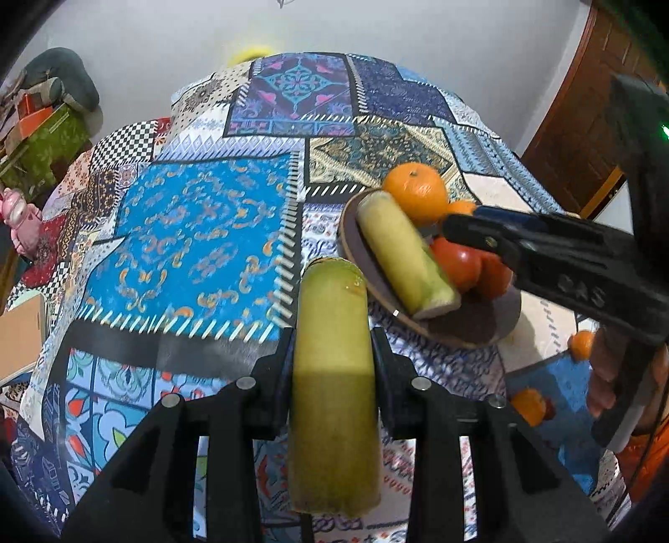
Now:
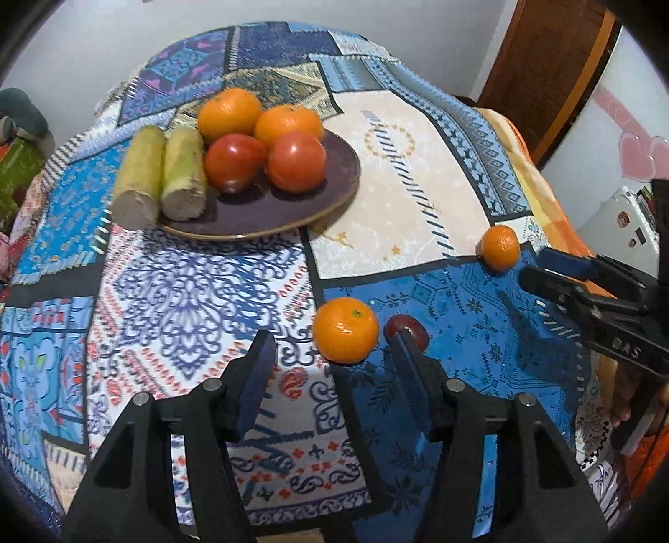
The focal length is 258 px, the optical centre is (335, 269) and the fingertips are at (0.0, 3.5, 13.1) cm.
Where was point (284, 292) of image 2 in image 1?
[491, 384]
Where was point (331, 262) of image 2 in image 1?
[509, 358]
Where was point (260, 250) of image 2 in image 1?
[473, 351]
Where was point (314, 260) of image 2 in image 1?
[501, 357]
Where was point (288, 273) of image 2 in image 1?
[491, 369]
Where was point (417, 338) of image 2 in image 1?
[549, 412]
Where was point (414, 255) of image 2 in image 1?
[543, 352]
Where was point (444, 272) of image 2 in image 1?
[557, 364]
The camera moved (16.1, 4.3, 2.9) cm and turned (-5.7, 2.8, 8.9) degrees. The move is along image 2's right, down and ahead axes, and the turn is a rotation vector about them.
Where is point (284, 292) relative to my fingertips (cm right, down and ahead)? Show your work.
In image 1: (491, 384)
Lens distortion: too large to triangulate
Estimated depth ≈ 15.2 cm
Right of the camera = (x - centre x) * depth / focal length = (284 - 335) * 15.2 / 258 = -3.0 cm
Down from the camera = (y - centre y) * depth / focal length = (292 - 269) * 15.2 / 258 = 1.4 cm
From the fingertips = (right, down, depth) - fingertips = (-3.0, 1.4, 15.2) - (0.0, 3.5, 13.1) = (-3.0, -2.1, 2.1) cm
Would the fingertips close on that exact spot? no
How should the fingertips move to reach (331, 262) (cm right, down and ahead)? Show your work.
In image 1: (509, 358)
Lens distortion: too large to triangulate
Estimated depth ≈ 16.9 cm
Right of the camera = (x - centre x) * depth / focal length = (331 - 335) * 16.9 / 258 = -0.3 cm
Down from the camera = (y - centre y) * depth / focal length = (262 - 269) * 16.9 / 258 = -0.5 cm
From the fingertips = (right, down, depth) - fingertips = (-0.3, -0.5, 16.9) - (0.0, 3.5, 13.1) = (-0.3, -4.0, 3.8) cm
Would the fingertips close on that exact spot? no
